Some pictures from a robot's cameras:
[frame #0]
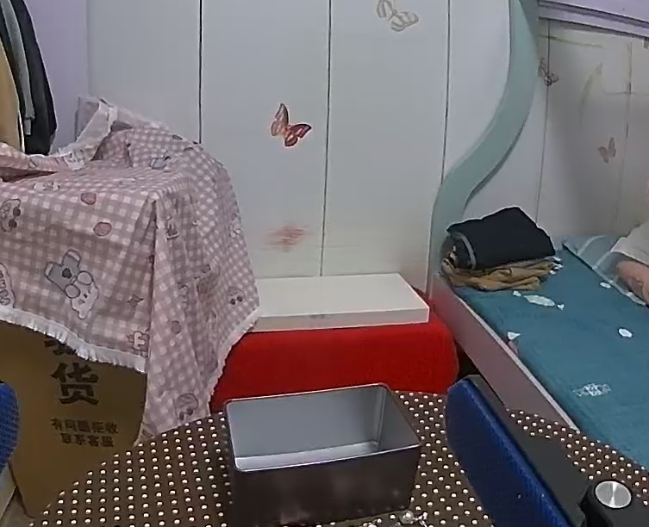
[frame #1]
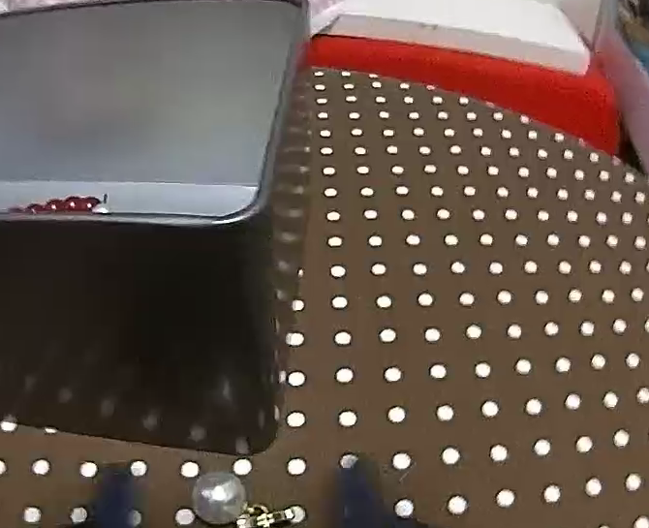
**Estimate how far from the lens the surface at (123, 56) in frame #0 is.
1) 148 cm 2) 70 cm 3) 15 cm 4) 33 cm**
1

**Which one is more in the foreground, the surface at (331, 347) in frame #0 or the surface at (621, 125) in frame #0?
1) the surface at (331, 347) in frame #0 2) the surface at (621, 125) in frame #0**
1

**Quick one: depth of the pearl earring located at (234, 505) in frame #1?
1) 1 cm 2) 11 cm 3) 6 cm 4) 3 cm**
2

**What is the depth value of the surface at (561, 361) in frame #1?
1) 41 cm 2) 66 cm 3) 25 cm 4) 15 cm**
4

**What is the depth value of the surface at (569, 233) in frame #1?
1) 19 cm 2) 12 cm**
1

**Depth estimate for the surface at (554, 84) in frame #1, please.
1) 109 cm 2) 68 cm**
1

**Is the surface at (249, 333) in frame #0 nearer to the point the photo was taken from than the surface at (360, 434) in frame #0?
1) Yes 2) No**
2

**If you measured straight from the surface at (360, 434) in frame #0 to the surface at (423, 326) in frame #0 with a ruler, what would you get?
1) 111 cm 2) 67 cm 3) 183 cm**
1

